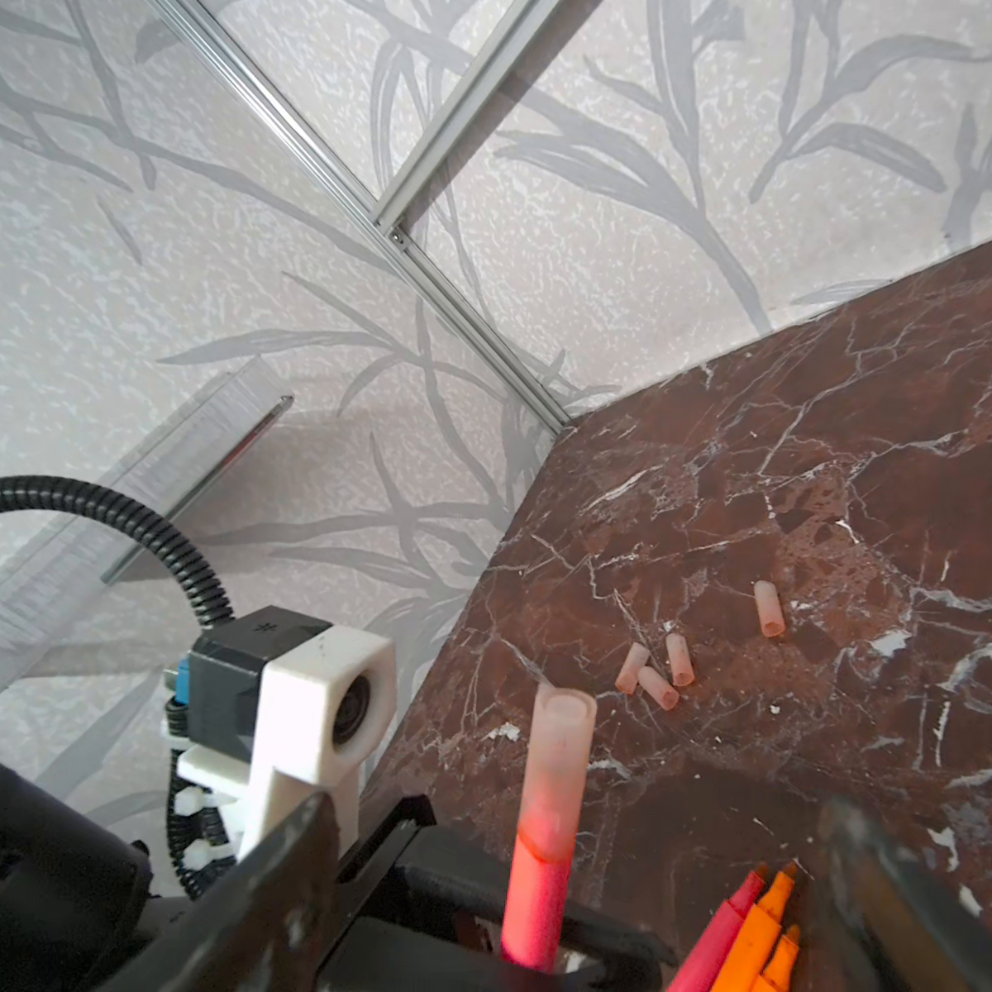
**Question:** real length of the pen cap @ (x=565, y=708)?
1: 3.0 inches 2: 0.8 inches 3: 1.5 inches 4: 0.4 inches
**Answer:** 3: 1.5 inches

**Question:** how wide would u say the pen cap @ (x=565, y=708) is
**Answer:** 0.6 inches

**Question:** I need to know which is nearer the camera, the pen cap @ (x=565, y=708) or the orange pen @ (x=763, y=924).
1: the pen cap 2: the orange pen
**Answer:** 1: the pen cap

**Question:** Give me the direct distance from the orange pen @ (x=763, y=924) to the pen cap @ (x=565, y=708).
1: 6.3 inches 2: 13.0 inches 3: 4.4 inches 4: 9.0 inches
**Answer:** 4: 9.0 inches

